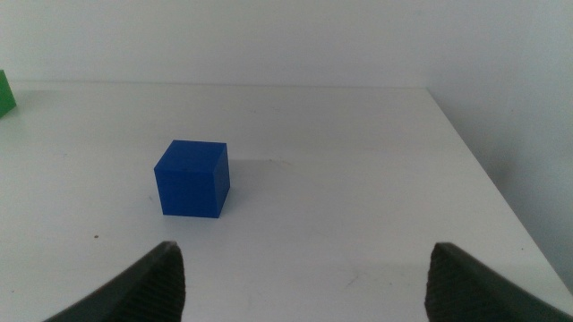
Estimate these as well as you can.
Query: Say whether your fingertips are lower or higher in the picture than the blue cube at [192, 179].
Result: lower
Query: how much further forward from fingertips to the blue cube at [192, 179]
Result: 210 mm
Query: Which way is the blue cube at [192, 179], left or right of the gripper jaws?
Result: left
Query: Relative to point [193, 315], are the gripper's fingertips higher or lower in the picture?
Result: higher
